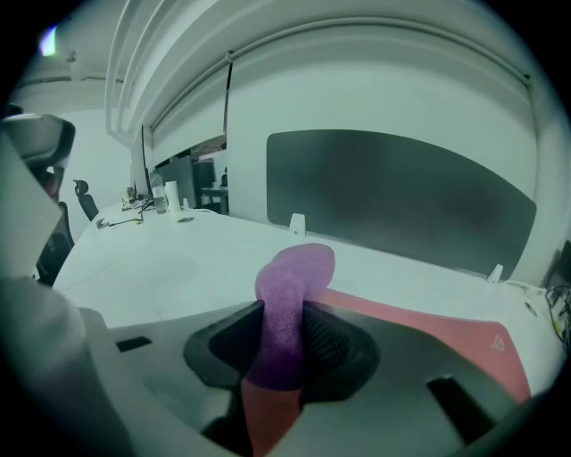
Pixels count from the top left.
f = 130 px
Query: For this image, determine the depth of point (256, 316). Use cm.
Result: Approx. 8.8cm
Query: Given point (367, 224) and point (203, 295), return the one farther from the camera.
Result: Point (367, 224)
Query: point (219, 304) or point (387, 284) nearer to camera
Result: Point (219, 304)
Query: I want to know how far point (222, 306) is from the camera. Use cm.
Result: Approx. 14.8cm
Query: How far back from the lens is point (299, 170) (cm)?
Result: Approx. 28.6cm
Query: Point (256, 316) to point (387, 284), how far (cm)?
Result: Approx. 21.5cm
